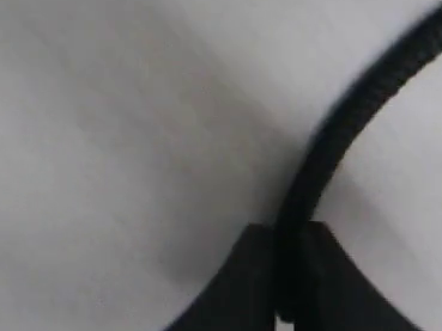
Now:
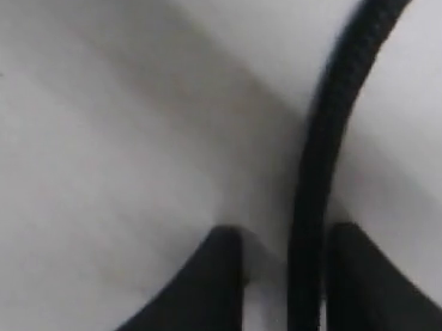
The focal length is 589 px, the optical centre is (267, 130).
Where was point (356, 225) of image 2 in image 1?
on the gripper
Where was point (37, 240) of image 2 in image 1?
out of view
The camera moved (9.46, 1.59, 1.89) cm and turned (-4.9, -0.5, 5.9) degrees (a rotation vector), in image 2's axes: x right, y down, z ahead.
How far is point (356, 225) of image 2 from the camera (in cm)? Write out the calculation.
In image 1: it moves with the camera, so can't triangulate
Depth by eye ≈ 12.0 cm
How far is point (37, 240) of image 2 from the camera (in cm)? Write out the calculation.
In image 1: out of view, so can't triangulate
Depth by eye ≈ 12.1 cm
